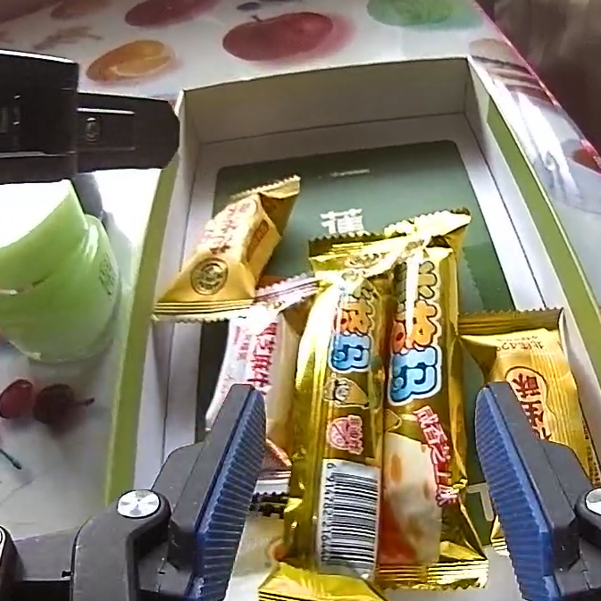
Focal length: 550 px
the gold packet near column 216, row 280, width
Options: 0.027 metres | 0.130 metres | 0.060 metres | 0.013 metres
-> 0.027 metres
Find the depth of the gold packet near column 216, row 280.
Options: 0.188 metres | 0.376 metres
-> 0.188 metres
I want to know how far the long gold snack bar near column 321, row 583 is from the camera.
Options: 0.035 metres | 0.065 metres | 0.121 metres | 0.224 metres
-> 0.121 metres
